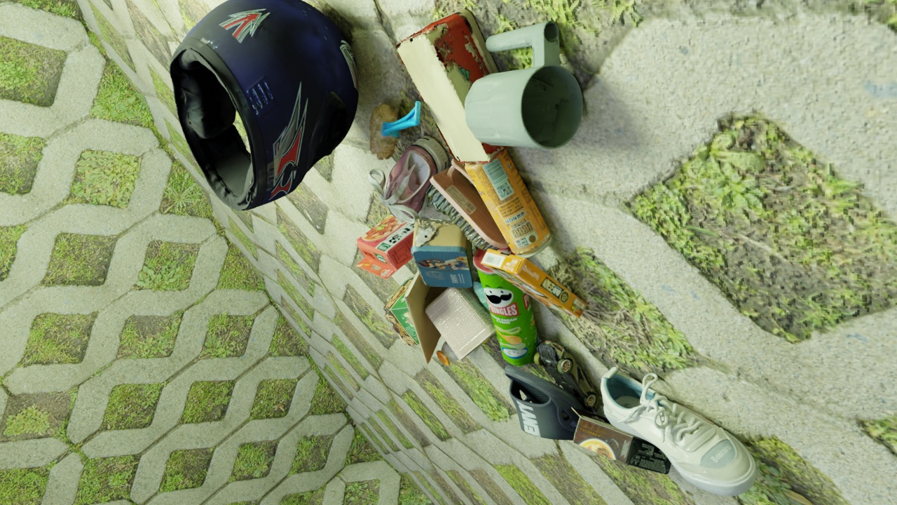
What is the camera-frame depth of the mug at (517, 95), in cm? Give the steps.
Edges: (543, 22), (543, 148)
Physical span across the line of sight: about 13.3 cm
Span in pixels = 148 - 22 = 126 px
Focal length: about 640 px
Distance = focal length * physical span / span in pixels = 640 * 13.3 / 126 = 67.6 cm
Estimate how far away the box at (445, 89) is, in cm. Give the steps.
Edges: (430, 23), (493, 152)
Physical span across the line of sight: about 17.0 cm
Span in pixels = sqrt((493 - 430)^2 + (152 - 23)^2) = 144 px
Distance = focal length * physical span / span in pixels = 640 * 17.0 / 144 = 75.6 cm
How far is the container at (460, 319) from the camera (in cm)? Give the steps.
Edges: (440, 294), (480, 344)
Physical span across the line of sight: about 11.4 cm
Span in pixels = sqrt((480 - 440)^2 + (344 - 294)^2) = 64 px
Distance = focal length * physical span / span in pixels = 640 * 11.4 / 64 = 114.0 cm
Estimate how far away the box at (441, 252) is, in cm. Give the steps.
Edges: (441, 220), (441, 287)
Physical span across the line of sight: about 10.8 cm
Span in pixels = 287 - 220 = 67 px
Distance = focal length * physical span / span in pixels = 640 * 10.8 / 67 = 103.2 cm
